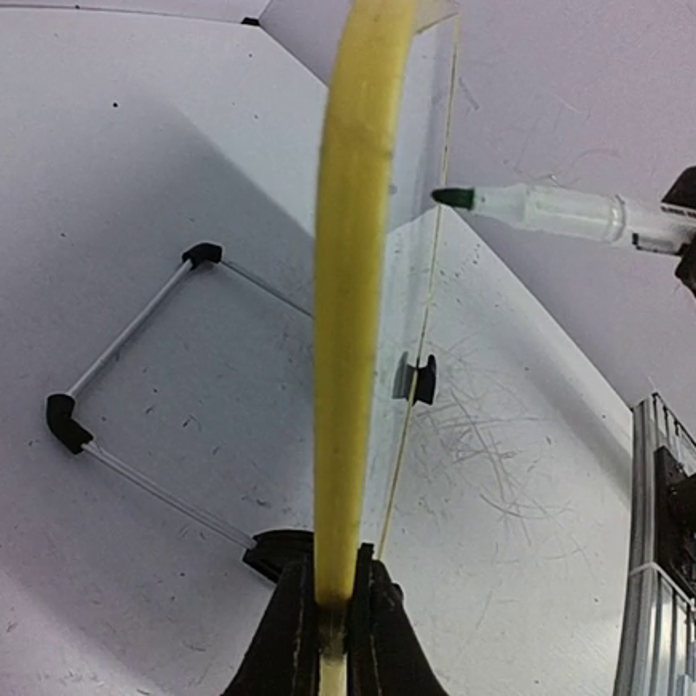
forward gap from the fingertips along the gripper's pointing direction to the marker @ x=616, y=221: 2.9 centimetres
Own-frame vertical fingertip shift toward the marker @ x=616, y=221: up
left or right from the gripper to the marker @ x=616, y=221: right
